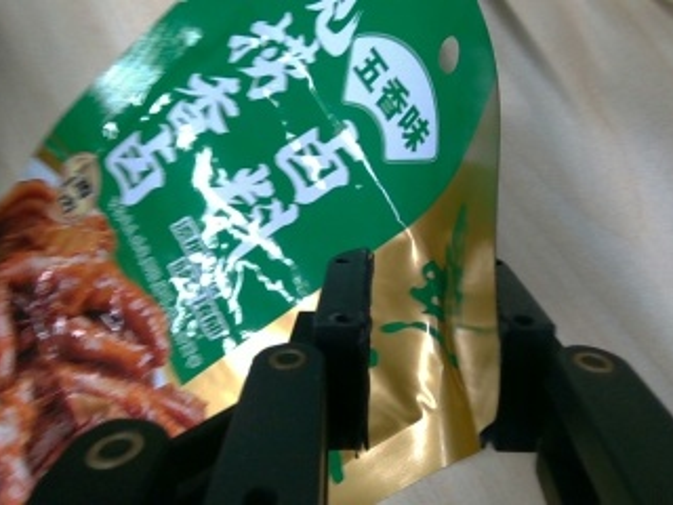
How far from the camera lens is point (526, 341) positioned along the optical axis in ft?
0.238

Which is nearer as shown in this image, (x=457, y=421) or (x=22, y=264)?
(x=457, y=421)

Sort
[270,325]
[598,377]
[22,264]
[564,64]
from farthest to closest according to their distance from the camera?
[22,264]
[270,325]
[564,64]
[598,377]

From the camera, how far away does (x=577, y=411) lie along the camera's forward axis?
0.060 meters

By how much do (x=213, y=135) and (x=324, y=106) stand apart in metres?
0.036

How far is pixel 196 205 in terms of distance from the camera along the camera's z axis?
14.2 centimetres

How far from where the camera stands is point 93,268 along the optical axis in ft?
0.508

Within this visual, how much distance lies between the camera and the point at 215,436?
68 millimetres

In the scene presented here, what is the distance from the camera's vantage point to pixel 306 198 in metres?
0.132

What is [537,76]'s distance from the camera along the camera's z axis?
116 mm

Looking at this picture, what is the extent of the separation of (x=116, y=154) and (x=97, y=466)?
121 mm

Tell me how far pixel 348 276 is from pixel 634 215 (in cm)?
7.5

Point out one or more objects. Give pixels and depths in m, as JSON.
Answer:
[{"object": "packet", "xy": [270, 177], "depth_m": 0.135}]

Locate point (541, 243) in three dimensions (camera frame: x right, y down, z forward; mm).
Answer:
(54, -3, 116)

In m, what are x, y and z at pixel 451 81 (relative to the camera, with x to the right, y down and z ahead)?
(0.031, -0.046, 0.120)

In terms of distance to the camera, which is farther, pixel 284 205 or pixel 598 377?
pixel 284 205

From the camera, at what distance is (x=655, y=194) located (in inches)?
4.20

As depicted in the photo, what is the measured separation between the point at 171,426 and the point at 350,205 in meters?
0.088
